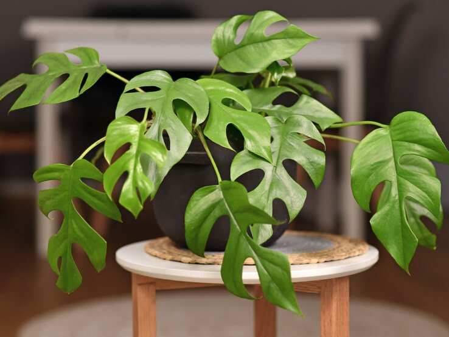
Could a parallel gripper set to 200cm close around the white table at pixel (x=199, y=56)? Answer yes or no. yes
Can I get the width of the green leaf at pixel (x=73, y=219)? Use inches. 4.0in
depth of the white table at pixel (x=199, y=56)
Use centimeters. 301.4cm
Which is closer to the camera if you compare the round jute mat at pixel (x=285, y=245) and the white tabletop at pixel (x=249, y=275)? the white tabletop
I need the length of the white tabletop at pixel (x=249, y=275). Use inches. 14.1in
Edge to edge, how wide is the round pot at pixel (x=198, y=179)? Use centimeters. 20.6cm
